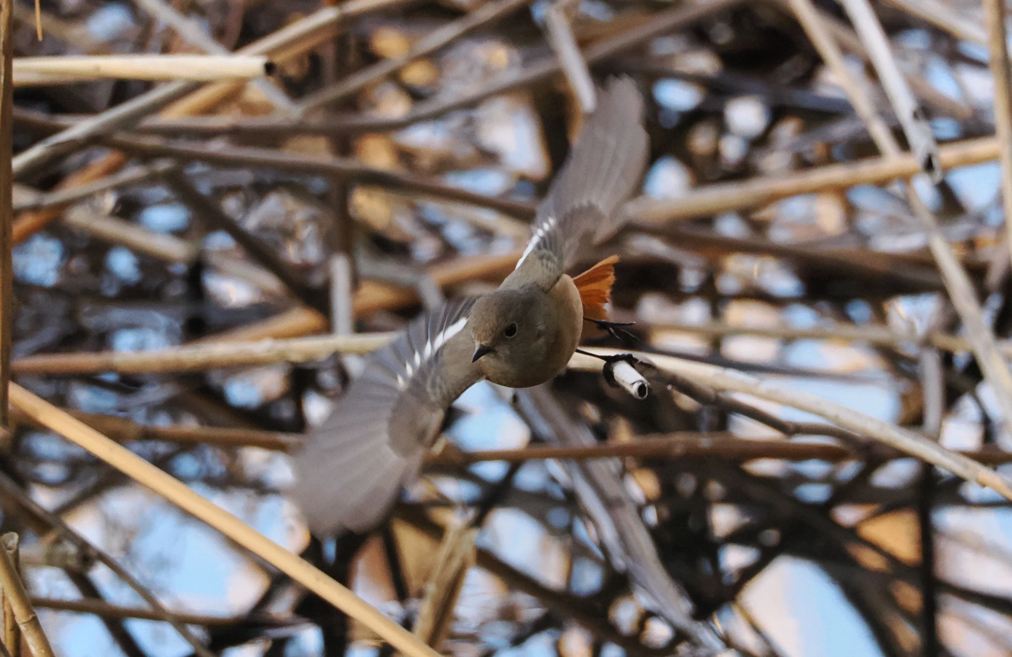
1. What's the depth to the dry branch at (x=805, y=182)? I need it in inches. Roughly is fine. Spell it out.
Twenty-two inches.
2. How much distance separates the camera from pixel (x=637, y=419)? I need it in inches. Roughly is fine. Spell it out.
Twenty-five inches.
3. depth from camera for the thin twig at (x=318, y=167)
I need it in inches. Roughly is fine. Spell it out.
Twenty-three inches.
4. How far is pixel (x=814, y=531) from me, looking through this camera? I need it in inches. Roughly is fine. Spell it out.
Twenty-two inches.
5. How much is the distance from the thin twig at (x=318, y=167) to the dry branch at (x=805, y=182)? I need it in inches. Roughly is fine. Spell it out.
Eight inches.
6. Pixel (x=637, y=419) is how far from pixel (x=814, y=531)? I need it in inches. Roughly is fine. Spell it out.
Four inches.
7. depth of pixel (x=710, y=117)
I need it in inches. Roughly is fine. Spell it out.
Twenty-nine inches.
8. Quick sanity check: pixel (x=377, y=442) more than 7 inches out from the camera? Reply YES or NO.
YES.
